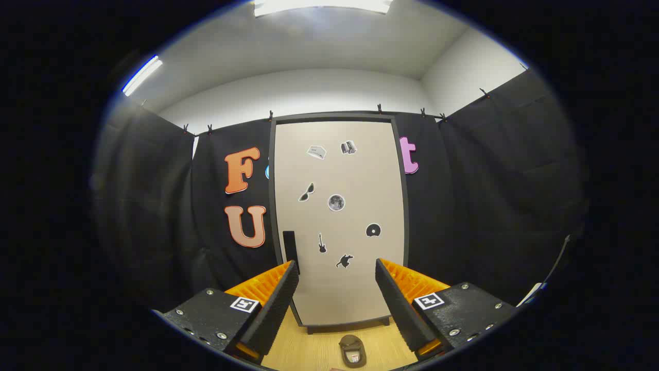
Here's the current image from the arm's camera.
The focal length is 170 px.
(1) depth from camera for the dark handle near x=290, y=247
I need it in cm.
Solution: Around 38.9 cm
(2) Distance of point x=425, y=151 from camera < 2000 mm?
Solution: Yes
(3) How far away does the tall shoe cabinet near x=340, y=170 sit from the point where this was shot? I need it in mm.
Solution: Around 430 mm
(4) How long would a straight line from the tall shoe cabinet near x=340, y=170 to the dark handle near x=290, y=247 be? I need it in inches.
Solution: Around 10.1 in
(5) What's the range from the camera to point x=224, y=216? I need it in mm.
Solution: Around 870 mm
